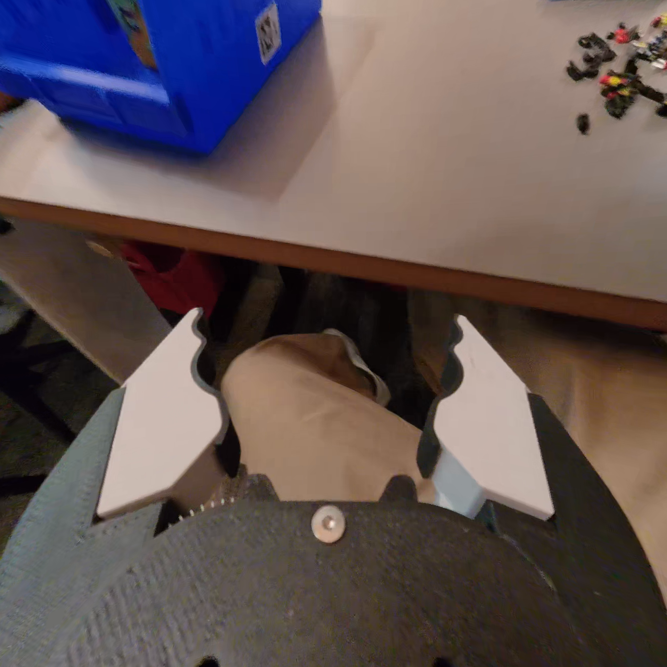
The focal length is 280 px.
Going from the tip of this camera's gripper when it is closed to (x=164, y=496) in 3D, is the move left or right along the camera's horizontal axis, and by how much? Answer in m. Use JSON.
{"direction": "left", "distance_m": 0.035}

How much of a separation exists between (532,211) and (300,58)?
291 millimetres

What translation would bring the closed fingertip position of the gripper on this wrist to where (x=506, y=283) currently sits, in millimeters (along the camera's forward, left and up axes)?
(41, -120, 20)

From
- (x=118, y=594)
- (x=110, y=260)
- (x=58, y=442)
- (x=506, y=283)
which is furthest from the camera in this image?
(x=58, y=442)

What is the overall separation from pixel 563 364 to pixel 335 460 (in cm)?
20.2

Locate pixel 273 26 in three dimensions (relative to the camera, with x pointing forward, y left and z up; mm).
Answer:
(266, 57, 293)

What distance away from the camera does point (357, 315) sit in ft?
3.142

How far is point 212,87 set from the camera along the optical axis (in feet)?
0.741

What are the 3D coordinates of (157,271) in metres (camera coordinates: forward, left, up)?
(0.817, 0.514, 0.180)

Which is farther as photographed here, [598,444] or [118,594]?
[598,444]

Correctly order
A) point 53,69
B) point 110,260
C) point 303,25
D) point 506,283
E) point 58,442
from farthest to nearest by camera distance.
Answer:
point 58,442 > point 110,260 > point 303,25 > point 53,69 > point 506,283

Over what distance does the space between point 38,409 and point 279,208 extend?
3.083 feet

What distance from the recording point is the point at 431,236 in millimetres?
205

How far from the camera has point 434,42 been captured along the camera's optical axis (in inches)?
11.87

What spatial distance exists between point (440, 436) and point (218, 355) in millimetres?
959

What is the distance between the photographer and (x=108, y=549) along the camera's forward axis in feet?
0.164

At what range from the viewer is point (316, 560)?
46 millimetres

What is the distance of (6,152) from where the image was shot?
26.5 centimetres

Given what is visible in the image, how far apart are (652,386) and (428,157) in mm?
248

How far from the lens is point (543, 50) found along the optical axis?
0.285 metres

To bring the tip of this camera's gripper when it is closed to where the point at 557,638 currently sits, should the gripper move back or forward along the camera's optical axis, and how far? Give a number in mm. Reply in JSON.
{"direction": "back", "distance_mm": 114}

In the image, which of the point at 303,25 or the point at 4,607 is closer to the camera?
the point at 4,607

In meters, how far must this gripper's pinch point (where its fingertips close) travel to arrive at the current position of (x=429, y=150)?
0.185

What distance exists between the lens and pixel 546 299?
0.646ft

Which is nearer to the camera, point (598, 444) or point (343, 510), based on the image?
point (343, 510)

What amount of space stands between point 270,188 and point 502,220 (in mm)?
183

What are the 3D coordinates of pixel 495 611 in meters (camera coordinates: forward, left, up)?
(0.041, -0.024, -0.041)
